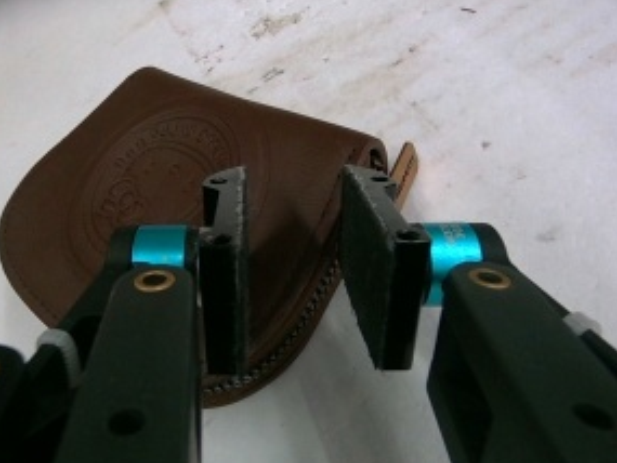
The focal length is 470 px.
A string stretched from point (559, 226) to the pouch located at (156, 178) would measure 10.3cm.
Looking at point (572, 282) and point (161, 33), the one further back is point (161, 33).
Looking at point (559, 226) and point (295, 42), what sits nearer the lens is point (559, 226).
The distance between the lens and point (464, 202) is 13.0cm.
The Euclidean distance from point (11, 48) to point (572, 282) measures 30.4cm.
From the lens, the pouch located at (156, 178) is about 12.6cm away.
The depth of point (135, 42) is 22.3cm.
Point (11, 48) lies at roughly 26.2cm from the camera.
